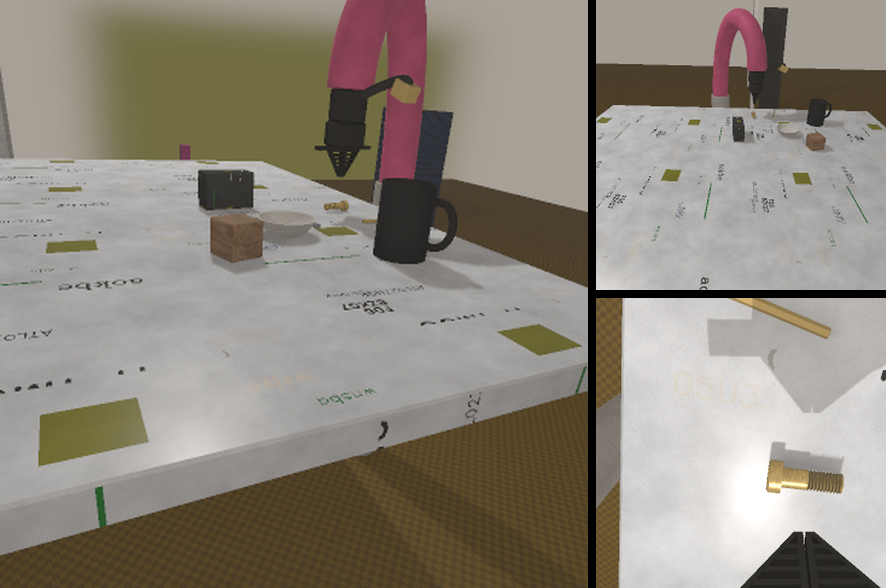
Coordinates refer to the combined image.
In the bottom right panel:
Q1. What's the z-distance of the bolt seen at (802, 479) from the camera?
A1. About 196 millimetres.

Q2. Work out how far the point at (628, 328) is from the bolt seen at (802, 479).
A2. It's about 121 millimetres.

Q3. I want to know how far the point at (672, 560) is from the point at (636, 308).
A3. My estimate is 162 millimetres.

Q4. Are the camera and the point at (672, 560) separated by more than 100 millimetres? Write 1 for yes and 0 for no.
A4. 1

